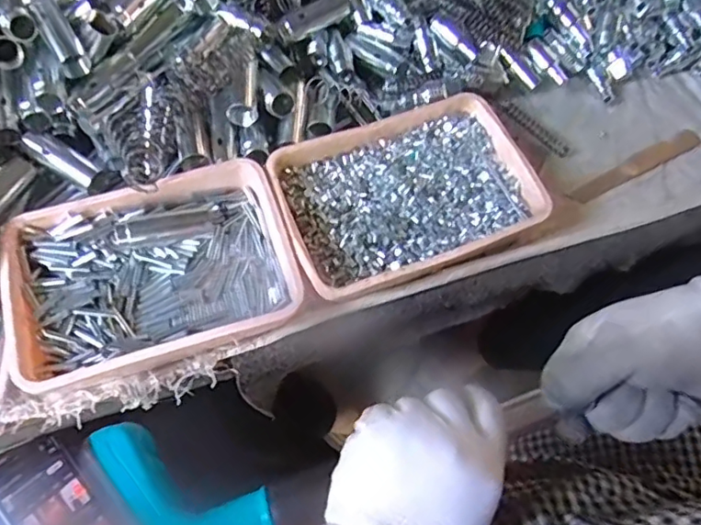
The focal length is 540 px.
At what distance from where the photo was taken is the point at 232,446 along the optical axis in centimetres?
45.7

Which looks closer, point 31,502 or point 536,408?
point 536,408

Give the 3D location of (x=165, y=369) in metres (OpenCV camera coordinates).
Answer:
(-0.136, 0.079, 0.401)

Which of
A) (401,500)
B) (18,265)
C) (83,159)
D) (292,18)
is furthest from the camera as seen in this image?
(292,18)

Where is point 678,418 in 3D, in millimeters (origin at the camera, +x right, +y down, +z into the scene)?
(195, 93, 324)

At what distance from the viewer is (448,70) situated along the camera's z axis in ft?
1.629

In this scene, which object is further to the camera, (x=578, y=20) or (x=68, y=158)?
(x=578, y=20)

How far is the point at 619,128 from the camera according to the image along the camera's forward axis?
521 mm

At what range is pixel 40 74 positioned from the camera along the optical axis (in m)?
0.426

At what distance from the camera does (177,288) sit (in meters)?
0.422

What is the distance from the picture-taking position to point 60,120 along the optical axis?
17.76 inches

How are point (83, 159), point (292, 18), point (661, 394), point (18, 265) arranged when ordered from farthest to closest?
point (292, 18), point (83, 159), point (18, 265), point (661, 394)

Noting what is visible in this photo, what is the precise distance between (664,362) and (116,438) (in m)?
0.330

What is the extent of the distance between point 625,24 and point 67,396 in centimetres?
58.3

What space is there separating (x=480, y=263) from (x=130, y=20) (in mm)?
348

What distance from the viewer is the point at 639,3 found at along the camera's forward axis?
0.527 m

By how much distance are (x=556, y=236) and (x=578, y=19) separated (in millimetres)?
216

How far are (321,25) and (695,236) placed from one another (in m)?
0.397

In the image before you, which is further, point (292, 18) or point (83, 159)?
point (292, 18)

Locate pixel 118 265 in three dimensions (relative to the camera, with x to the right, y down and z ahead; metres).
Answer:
(-0.176, 0.002, 0.414)

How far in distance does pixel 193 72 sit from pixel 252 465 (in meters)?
0.331

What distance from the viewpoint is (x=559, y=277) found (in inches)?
18.16

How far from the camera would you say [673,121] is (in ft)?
1.716
